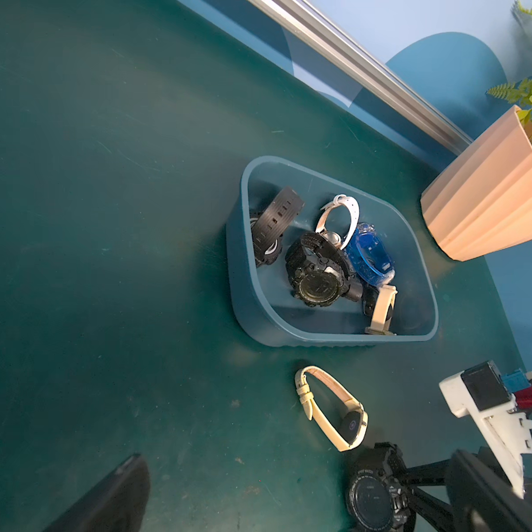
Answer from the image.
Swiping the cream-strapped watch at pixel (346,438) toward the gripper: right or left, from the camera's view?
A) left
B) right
A)
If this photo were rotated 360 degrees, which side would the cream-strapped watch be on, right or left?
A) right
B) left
A)
